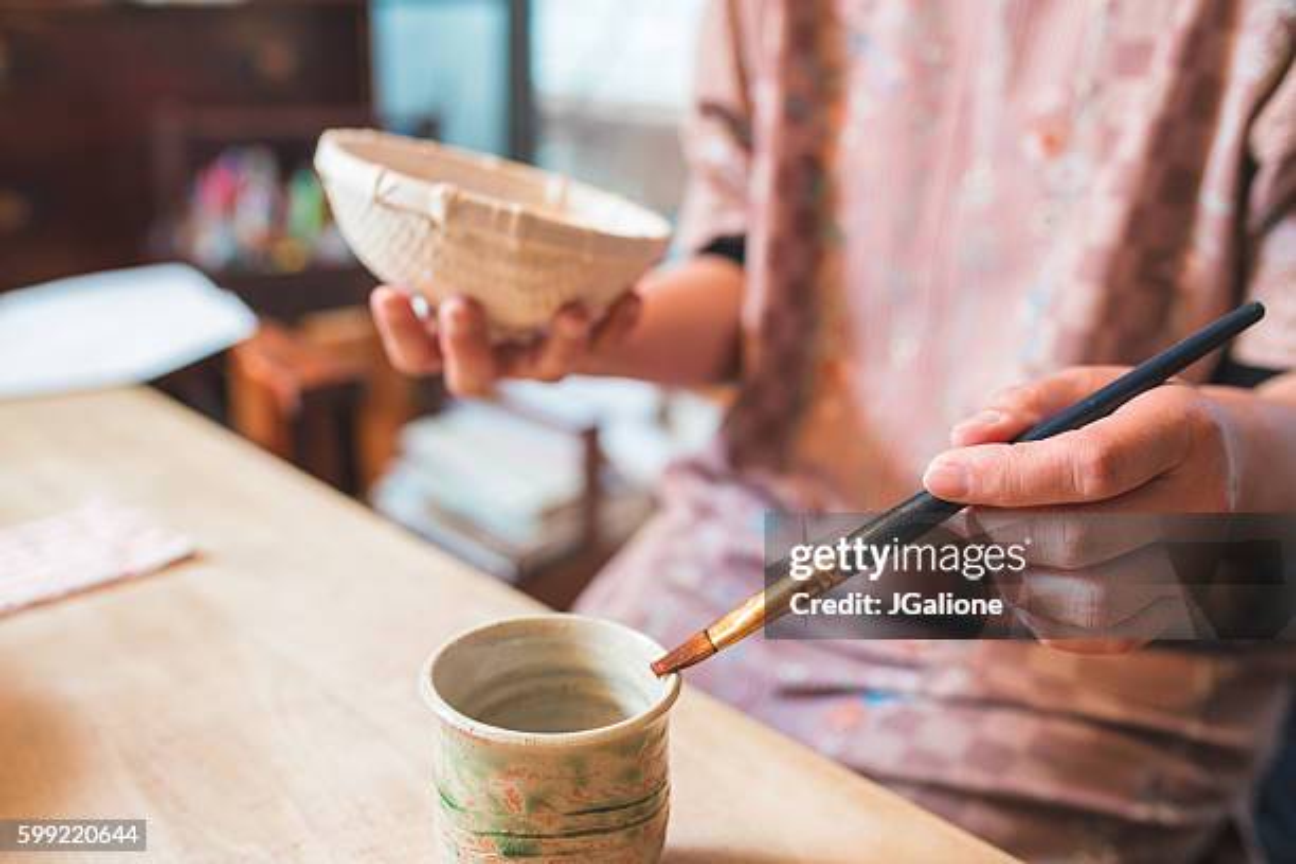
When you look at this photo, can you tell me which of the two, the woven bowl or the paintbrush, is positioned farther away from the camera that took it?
The woven bowl.
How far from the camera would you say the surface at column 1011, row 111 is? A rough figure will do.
790 mm.
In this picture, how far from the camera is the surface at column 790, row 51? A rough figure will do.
854 mm.
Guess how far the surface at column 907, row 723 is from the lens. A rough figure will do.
738 mm.
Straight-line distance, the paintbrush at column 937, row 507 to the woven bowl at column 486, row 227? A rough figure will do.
221 mm.
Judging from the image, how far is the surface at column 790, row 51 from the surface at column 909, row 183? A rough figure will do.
86 mm.
